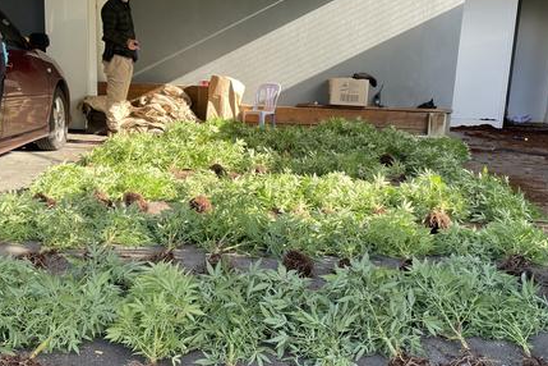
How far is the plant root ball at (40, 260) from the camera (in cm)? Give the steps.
Edges: (17, 258), (59, 254)
Actual size ≈ 23.7 cm
Size in pixels = √((59 - 17)² + (258 - 254)²) = 42 px
Focal length ≈ 650 px
Depth = focal length × actual size / size in pixels = 650 × 23.7 / 42 = 366.8 cm
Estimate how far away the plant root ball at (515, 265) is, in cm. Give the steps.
Edges: (498, 267), (530, 268)
Actual size ≈ 18.3 cm
Size in pixels = √((530 - 498)² + (268 - 267)²) = 32 px
Depth = focal length × actual size / size in pixels = 650 × 18.3 / 32 = 371.7 cm
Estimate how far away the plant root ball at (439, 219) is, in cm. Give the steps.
Edges: (427, 227), (447, 213)
Actual size ≈ 16.5 cm
Size in pixels = √((447 - 427)² + (227 - 213)²) = 24 px
Depth = focal length × actual size / size in pixels = 650 × 16.5 / 24 = 446.9 cm
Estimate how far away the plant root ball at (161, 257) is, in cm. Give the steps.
Edges: (147, 257), (175, 255)
Actual size ≈ 15.9 cm
Size in pixels = √((175 - 147)² + (257 - 255)²) = 28 px
Depth = focal length × actual size / size in pixels = 650 × 15.9 / 28 = 369.1 cm
